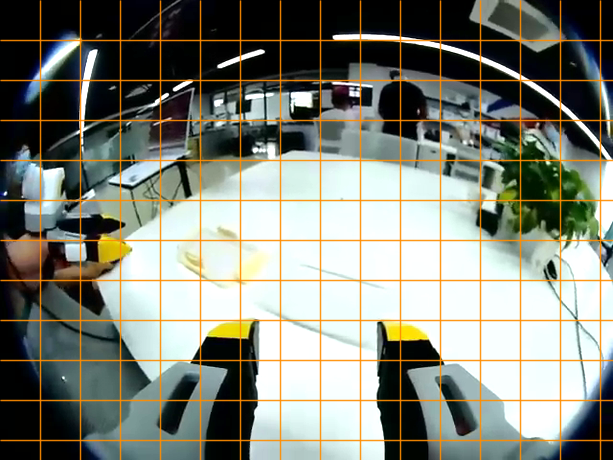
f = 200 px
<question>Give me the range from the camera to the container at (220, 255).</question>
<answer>0.356 metres</answer>
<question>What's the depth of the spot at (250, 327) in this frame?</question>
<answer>0.093 metres</answer>
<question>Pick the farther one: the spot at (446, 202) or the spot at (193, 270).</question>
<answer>the spot at (446, 202)</answer>
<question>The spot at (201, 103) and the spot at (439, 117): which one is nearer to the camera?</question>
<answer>the spot at (439, 117)</answer>
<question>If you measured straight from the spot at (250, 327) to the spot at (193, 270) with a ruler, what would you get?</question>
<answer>0.288 metres</answer>
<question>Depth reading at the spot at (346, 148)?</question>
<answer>1.105 metres</answer>
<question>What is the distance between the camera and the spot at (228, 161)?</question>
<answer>4.216 metres</answer>
